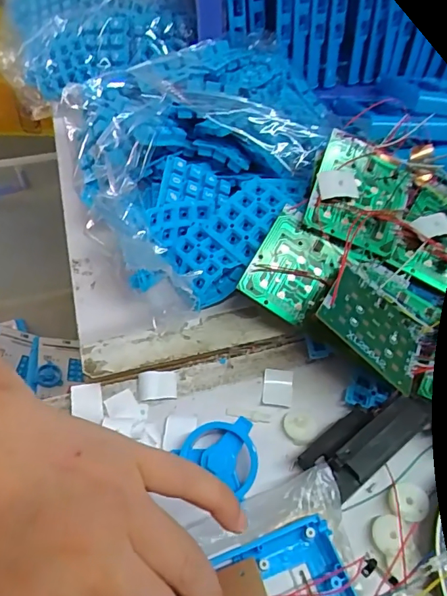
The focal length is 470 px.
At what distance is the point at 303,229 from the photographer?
34.0 centimetres

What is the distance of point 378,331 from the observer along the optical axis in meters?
0.30

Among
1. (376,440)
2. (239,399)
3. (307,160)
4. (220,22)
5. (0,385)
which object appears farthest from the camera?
(220,22)

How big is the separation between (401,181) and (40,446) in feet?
0.99

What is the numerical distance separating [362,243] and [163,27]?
0.31 metres

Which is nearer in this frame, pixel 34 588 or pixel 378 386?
pixel 34 588

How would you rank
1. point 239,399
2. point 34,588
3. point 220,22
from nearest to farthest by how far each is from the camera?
1. point 34,588
2. point 239,399
3. point 220,22

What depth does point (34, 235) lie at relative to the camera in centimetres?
129.2

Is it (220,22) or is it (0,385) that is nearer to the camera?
(0,385)

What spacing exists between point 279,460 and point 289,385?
0.168 ft

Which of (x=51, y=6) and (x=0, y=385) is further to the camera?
(x=51, y=6)

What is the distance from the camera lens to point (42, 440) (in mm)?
191

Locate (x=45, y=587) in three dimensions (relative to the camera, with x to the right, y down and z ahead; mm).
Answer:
(-61, 99, 162)

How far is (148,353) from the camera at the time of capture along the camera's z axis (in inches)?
13.21

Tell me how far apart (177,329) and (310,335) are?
9.6cm

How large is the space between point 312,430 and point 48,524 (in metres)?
0.19

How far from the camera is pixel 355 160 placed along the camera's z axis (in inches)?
13.68

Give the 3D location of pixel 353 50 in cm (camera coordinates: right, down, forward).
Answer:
(13.7, -26.0, 50.0)

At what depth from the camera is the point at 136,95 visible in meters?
0.39

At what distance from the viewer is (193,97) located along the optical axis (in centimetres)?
37.9

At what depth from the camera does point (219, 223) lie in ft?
1.15

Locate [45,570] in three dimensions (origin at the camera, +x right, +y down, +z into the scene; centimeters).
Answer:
(-6.1, 9.4, 16.3)

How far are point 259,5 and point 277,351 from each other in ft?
1.15
